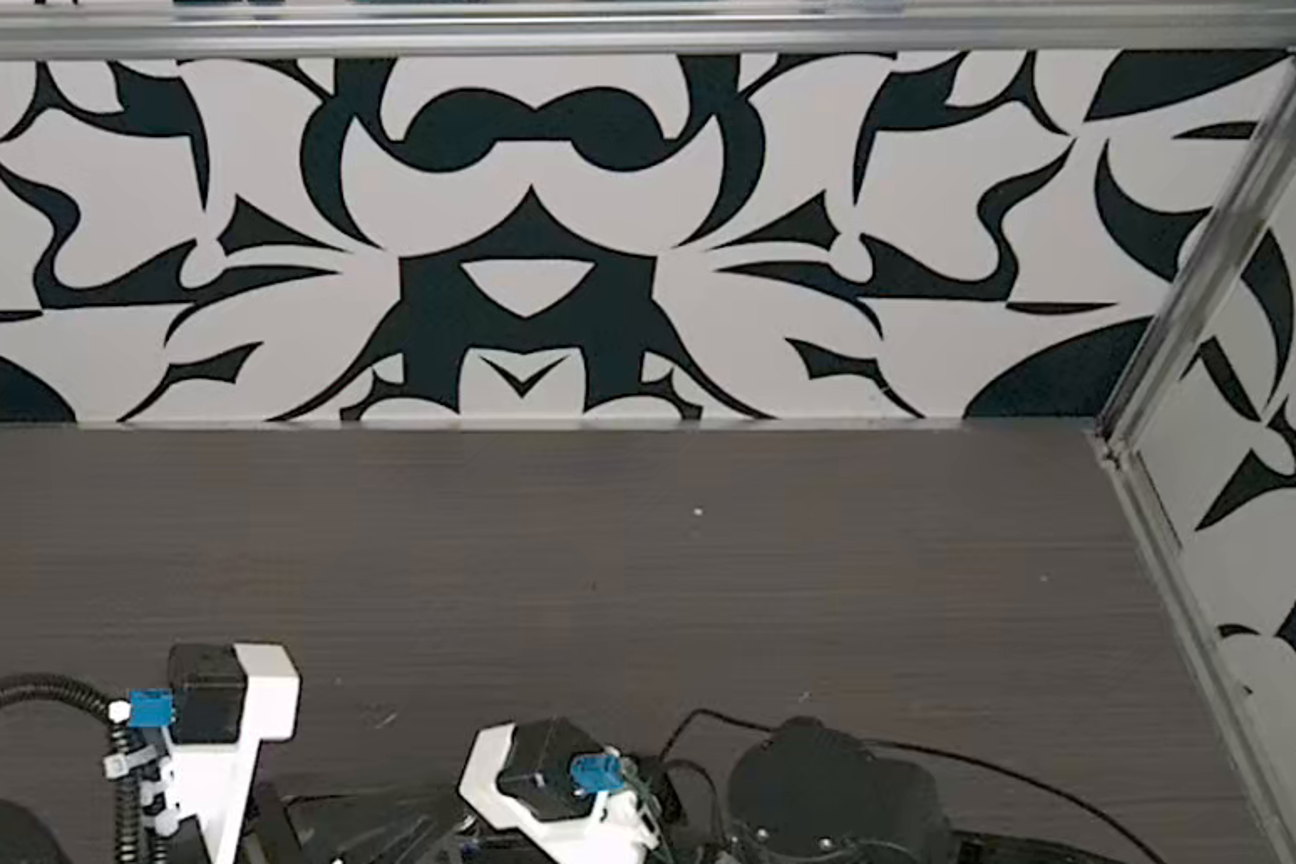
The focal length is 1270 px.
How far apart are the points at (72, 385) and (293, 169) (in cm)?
33.6
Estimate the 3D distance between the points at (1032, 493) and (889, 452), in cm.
13.7
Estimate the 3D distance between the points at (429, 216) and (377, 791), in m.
0.69
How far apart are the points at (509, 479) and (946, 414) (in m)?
0.45
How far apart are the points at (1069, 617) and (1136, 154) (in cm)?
39.1
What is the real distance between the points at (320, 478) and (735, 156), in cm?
48.5
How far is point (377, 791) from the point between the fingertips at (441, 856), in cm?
7.2
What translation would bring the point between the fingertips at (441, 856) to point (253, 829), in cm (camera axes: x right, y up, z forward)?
-7.4, 3.0, -8.1
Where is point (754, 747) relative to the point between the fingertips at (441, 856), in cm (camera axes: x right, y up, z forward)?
11.7, 7.0, -12.8
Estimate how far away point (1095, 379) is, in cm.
124.5
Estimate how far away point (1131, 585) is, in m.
1.15
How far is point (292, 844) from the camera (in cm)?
50.8
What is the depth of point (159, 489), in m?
1.23
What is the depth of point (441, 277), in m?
1.14
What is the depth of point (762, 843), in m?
0.43
